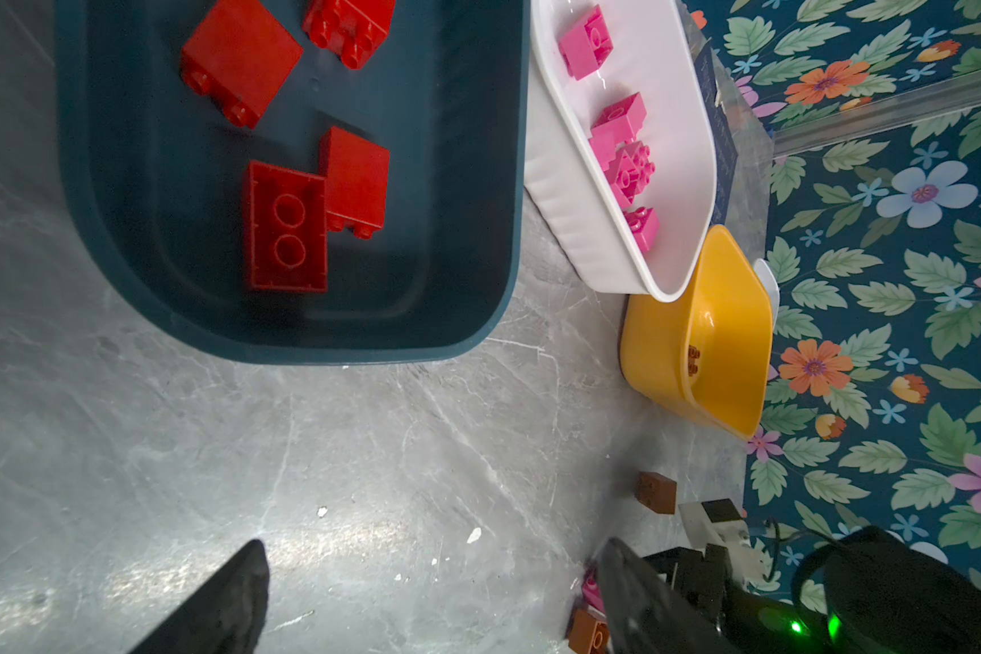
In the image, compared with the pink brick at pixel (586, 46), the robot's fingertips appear lower.
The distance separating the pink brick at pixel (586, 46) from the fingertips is 338 mm.
